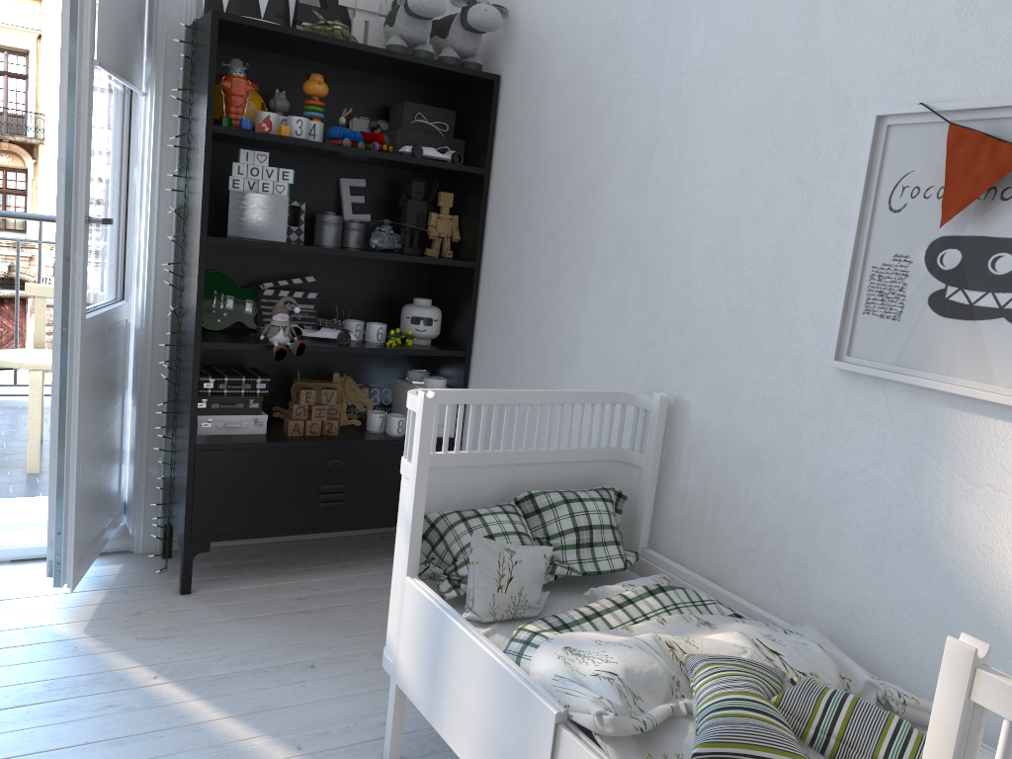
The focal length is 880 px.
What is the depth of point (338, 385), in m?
2.94
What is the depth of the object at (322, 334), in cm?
281.8
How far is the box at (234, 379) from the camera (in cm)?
276.9
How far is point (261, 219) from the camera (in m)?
2.58
